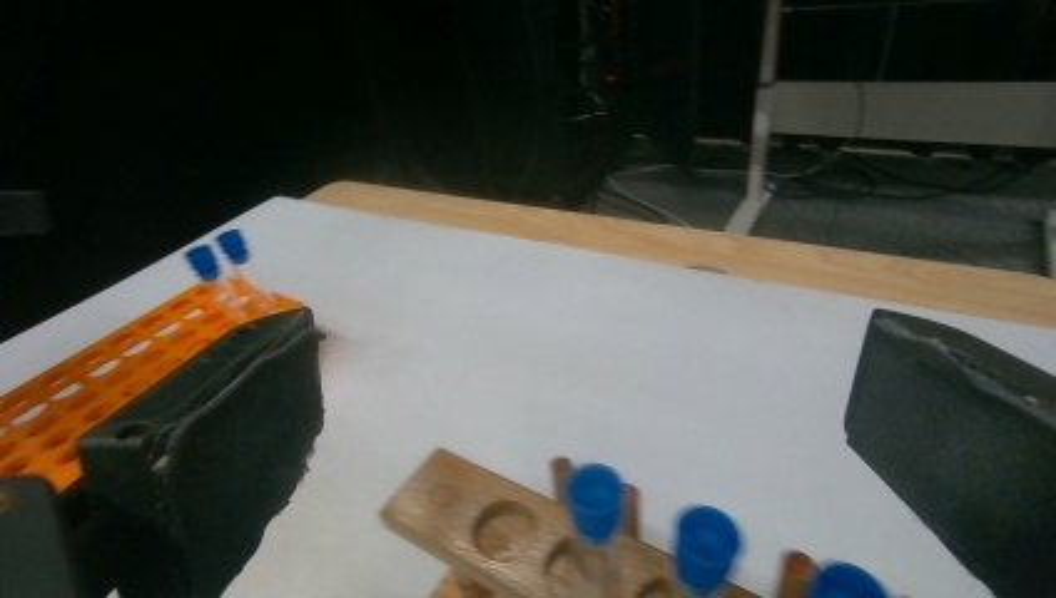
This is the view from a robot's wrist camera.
In this shot, the vertical image direction of the wooden stand located at (x=489, y=526) with respect to the orange rack located at (x=70, y=397) is down.
Moving the wooden stand located at (x=489, y=526) over to the orange rack located at (x=70, y=397) requires a horizontal shift in the frame to the left.
Horizontally in the image, the orange rack located at (x=70, y=397) is, relative to the blue cap located at (x=596, y=484), to the left.
Compared with the wooden stand located at (x=489, y=526), the orange rack located at (x=70, y=397) is, in distance from the camera, farther.
toward the blue cap located at (x=596, y=484), the camera-relative depth direction for the orange rack located at (x=70, y=397): closer
